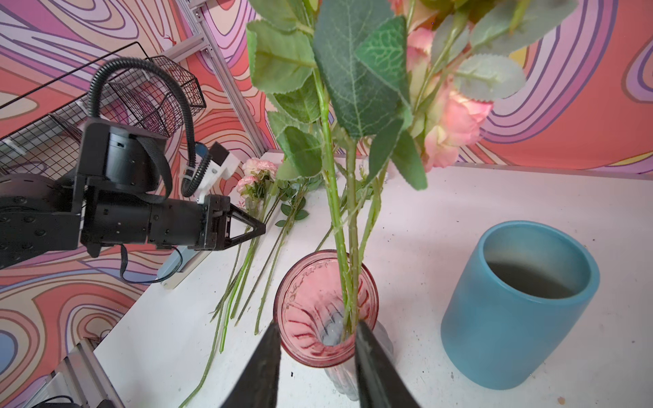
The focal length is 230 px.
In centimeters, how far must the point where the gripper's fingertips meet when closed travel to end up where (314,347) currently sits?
12.8

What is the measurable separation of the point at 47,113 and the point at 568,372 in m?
0.935

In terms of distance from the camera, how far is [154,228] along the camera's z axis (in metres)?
0.276

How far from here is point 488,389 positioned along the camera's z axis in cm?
29.3

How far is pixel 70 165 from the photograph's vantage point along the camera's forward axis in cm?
49.5

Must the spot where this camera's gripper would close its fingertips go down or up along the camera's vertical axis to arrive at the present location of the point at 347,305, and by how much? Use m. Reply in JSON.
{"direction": "down", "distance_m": 0.035}

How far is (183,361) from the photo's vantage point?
443 mm

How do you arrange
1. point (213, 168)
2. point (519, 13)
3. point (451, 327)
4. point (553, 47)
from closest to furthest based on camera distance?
point (519, 13) → point (451, 327) → point (213, 168) → point (553, 47)

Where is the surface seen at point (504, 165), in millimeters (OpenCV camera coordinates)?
(440, -83, 529)

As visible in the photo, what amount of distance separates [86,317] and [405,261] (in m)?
0.758

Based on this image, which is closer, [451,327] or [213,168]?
[451,327]

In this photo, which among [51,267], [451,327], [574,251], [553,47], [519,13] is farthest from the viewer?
[51,267]

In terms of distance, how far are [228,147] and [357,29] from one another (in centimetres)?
79.3

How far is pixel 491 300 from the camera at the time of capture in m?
0.189

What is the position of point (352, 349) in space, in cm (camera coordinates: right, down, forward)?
(3.1, 11.3, 19.0)

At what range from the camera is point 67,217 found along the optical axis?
215mm

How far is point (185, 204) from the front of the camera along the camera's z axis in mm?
301

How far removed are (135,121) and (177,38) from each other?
0.830 feet

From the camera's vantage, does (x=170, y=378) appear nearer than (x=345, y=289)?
No

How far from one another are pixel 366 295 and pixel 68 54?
0.710m

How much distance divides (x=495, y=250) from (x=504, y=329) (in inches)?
2.52

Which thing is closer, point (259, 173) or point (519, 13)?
point (519, 13)

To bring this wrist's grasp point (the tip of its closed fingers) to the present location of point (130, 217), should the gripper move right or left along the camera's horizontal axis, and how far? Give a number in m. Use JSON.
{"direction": "left", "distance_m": 0.212}

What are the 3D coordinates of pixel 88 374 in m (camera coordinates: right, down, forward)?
(-0.486, 0.342, 0.489)

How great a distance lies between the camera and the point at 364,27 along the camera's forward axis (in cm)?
9.5

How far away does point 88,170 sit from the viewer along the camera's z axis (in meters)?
0.231

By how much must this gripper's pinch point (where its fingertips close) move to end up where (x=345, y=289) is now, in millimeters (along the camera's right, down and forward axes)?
(26, 19, 104)
